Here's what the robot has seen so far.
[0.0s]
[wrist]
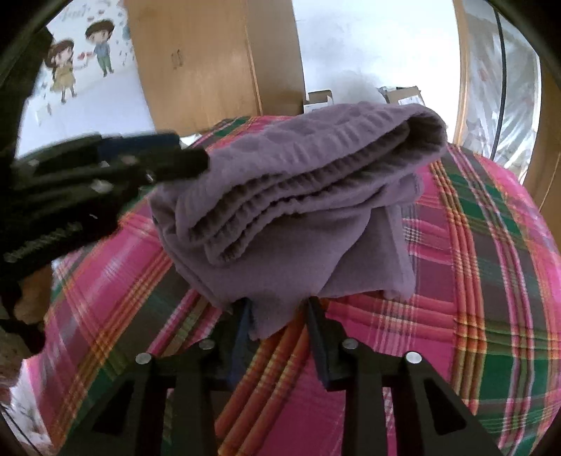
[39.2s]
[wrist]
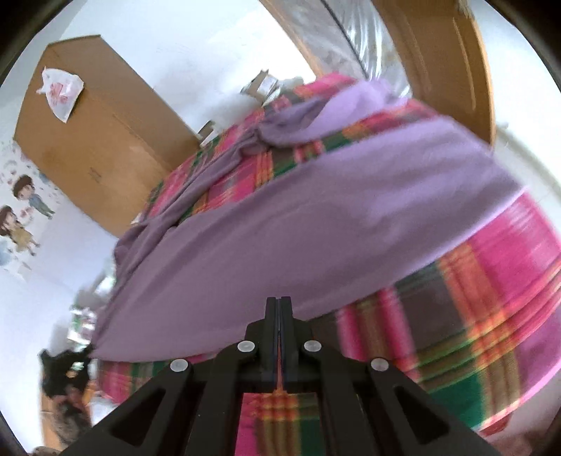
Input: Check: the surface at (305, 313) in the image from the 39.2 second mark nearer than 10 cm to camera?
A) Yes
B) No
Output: B)
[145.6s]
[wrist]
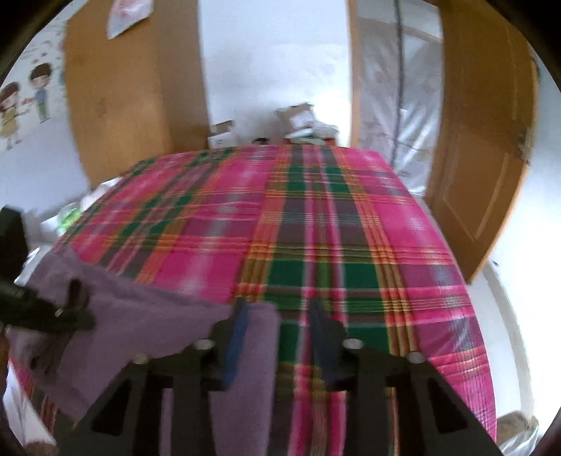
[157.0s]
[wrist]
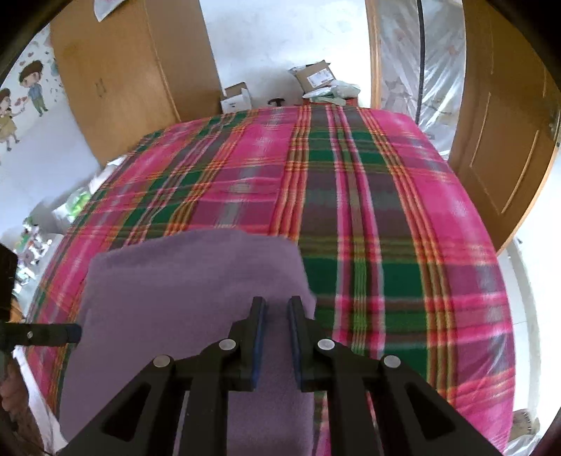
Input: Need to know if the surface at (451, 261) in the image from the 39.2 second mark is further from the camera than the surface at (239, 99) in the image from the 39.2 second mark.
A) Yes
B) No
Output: B)
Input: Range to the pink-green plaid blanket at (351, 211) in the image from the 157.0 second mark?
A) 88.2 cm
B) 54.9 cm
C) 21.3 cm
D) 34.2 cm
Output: C)
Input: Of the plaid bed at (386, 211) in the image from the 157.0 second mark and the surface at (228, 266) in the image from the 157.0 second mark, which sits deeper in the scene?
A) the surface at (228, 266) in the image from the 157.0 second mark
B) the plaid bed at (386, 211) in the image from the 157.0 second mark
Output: B)
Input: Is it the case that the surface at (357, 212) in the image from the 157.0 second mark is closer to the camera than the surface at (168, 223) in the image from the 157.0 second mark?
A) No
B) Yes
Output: B)
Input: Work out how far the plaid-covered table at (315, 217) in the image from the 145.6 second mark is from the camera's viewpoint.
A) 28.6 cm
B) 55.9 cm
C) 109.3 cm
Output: A)
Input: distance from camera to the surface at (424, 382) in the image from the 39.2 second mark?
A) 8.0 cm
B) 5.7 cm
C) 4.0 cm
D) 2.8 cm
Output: A)
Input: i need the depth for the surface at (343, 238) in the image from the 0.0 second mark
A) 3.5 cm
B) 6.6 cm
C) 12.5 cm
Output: C)
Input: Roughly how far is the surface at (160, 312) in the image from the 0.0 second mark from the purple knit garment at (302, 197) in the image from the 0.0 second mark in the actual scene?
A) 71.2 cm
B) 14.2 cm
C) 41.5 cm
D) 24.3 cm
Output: B)
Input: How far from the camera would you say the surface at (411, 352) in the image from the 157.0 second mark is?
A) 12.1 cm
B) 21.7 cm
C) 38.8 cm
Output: A)
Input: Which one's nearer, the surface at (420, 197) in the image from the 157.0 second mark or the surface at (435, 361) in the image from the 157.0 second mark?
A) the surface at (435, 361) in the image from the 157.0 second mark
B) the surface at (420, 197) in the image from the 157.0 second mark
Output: A)
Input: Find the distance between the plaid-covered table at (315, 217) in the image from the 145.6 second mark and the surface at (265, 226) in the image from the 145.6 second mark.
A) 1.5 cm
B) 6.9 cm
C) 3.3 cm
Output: B)
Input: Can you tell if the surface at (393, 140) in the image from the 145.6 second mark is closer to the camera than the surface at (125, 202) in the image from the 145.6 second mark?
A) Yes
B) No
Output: B)
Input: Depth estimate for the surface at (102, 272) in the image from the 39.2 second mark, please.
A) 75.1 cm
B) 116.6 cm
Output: B)
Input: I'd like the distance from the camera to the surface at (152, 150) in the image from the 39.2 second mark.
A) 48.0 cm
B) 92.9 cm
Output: B)
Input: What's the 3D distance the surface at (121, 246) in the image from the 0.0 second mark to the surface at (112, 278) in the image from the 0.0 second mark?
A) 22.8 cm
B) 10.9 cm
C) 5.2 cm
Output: C)
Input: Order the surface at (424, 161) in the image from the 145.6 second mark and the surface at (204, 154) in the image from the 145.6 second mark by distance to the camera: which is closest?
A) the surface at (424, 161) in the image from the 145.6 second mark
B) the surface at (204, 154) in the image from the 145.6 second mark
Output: B)
